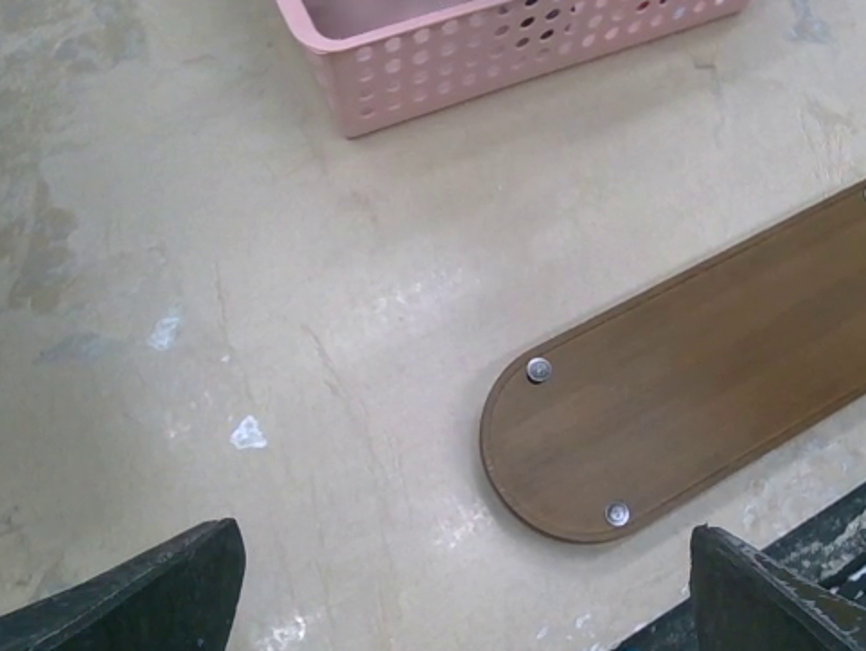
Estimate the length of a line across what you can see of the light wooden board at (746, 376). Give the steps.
True span ≈ 9.9 cm
Opposite edges: (692, 269), (780, 442)
Span in pixels = √((780 - 692)² + (442 - 269)²) = 194 px
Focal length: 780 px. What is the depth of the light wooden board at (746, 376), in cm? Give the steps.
Depth = focal length × true span / span in pixels = 780 × 9.9 / 194 = 39.8 cm
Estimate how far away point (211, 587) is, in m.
0.131
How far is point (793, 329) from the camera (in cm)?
40.0
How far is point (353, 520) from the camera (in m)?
0.378
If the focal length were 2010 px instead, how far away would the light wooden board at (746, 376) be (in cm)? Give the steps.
Depth = focal length × true span / span in pixels = 2010 × 9.9 / 194 = 102.6 cm
